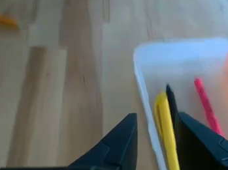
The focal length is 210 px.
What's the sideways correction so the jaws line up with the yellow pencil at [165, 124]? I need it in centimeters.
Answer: 2.2 cm right.
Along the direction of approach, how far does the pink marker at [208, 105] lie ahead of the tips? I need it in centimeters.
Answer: 12.2 cm.
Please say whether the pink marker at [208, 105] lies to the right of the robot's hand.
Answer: Yes.
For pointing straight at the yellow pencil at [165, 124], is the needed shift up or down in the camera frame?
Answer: Down.
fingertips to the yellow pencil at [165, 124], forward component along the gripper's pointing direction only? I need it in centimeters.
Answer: 9.6 cm.
